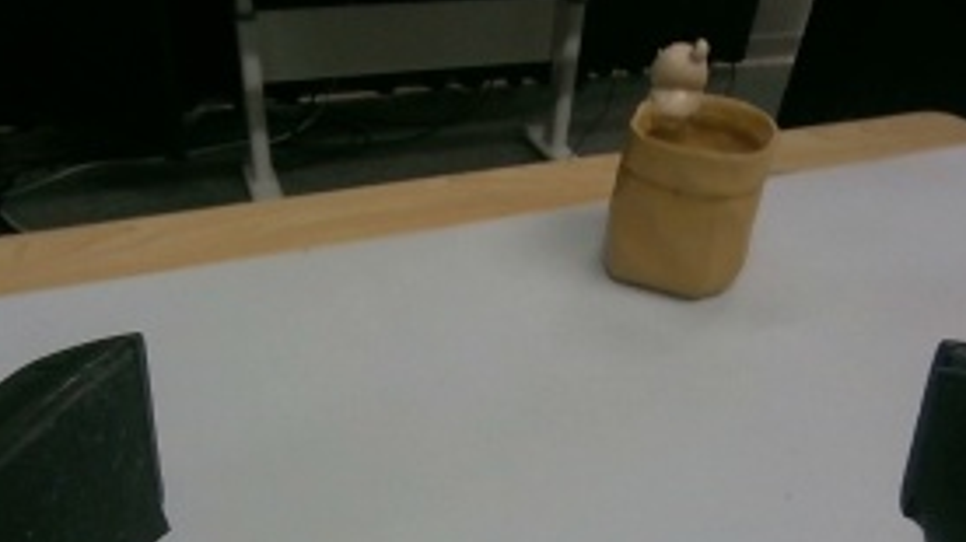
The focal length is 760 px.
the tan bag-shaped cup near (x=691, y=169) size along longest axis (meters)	0.104
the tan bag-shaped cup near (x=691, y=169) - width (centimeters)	6.3
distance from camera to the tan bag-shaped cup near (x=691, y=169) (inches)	13.1
